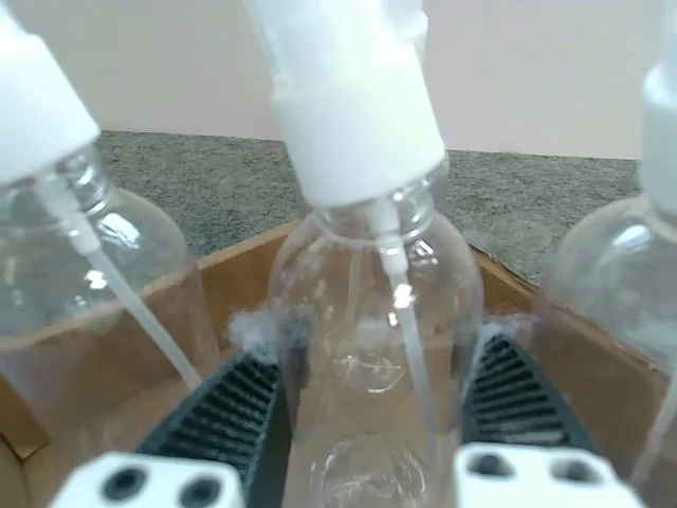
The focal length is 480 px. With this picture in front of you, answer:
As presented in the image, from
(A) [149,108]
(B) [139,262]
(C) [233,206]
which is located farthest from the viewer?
(A) [149,108]

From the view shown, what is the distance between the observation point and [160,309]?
0.092 metres

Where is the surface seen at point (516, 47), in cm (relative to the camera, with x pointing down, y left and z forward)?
(-11.3, -9.7, 26.3)

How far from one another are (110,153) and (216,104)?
0.256 ft

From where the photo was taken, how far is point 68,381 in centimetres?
8.9

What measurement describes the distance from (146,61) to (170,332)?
0.267 metres

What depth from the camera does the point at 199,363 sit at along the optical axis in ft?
0.348

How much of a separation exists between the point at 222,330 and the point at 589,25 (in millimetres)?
238

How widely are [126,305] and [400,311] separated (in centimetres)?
5.0

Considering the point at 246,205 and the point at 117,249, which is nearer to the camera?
the point at 117,249

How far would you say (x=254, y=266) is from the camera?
174mm

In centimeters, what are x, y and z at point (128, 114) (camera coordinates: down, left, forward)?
(-9.7, 14.8, 33.7)

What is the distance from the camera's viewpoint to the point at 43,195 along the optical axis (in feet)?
0.244

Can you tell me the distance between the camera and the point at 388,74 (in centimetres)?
7.4

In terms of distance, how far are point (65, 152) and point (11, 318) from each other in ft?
0.101

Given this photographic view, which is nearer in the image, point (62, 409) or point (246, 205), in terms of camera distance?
point (62, 409)

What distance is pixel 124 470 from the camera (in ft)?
0.232

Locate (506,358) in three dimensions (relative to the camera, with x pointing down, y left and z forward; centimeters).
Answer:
(2.1, -3.3, 9.4)

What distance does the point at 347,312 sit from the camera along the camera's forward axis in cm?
8.9

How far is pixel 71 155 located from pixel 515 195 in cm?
23.7

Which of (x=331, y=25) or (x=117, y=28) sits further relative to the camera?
(x=117, y=28)

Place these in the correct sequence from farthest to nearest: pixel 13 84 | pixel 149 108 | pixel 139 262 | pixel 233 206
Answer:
pixel 149 108 > pixel 233 206 > pixel 139 262 > pixel 13 84

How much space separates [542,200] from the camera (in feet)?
0.853
